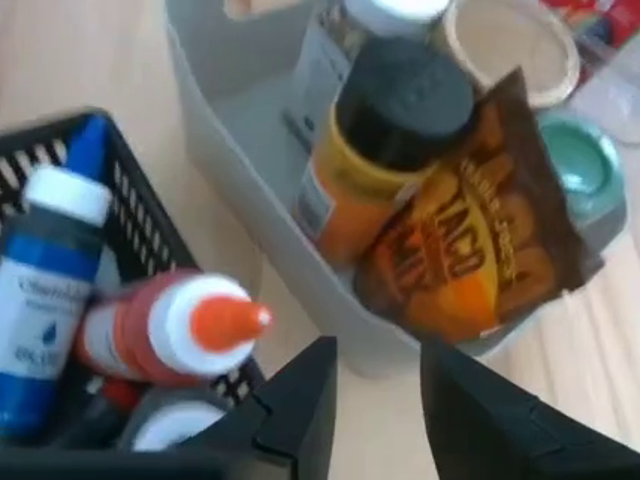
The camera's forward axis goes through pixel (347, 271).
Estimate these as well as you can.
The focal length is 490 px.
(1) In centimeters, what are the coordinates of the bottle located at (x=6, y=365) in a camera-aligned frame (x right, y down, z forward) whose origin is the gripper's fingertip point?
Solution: (-12.3, 1.2, 5.1)
